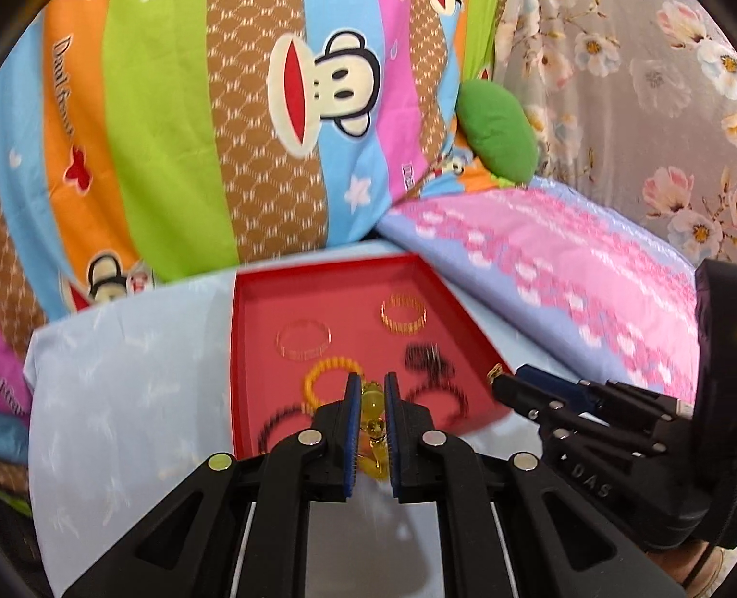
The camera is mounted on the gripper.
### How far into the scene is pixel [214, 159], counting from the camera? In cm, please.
Somewhere near 30.9 centimeters.

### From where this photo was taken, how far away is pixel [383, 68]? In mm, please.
Roughly 377 millimeters from the viewpoint.

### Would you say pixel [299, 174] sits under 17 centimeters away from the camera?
no

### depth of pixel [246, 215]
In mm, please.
I'd estimate 365 millimeters.

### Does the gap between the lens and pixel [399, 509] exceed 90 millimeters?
yes

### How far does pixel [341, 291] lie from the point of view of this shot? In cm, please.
39.0 centimeters or so.

